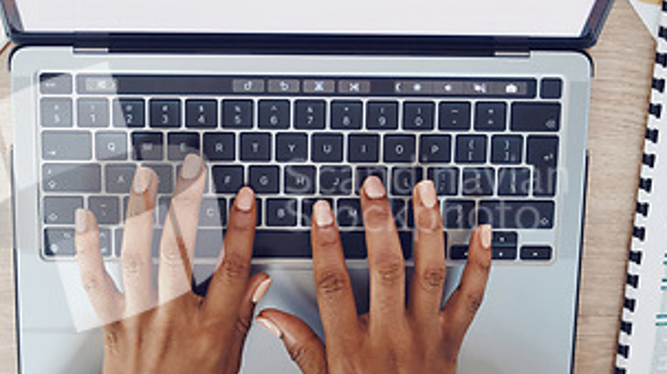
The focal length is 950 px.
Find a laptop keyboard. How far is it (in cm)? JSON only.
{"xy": [307, 152], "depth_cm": 49.9}
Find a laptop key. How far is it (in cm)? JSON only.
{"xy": [518, 214], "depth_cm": 50.4}
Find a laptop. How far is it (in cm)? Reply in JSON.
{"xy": [304, 91], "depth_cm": 49.5}
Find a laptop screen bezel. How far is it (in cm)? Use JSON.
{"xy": [304, 42], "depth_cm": 49.7}
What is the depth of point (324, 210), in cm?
49.3
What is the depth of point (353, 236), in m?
0.506
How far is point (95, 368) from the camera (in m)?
0.522
